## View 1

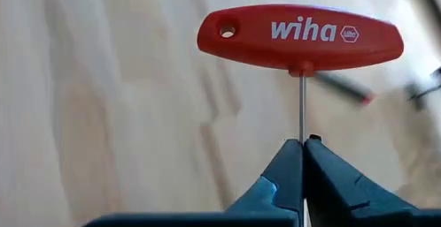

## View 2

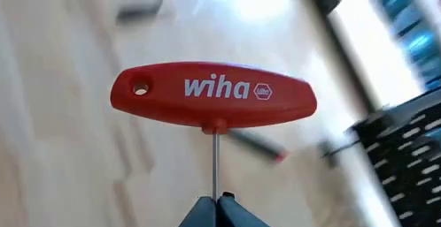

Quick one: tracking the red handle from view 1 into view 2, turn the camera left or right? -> left
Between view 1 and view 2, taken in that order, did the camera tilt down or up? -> up
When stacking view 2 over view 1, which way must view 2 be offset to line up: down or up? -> up
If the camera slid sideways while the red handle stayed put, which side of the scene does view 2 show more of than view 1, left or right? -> right
